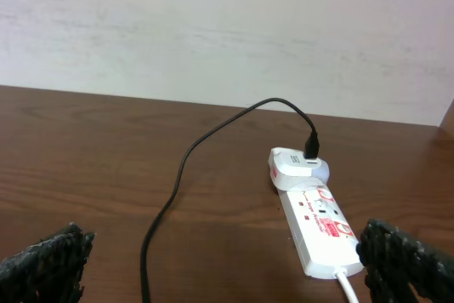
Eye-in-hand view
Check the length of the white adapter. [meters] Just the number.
0.156
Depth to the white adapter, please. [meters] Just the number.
0.287
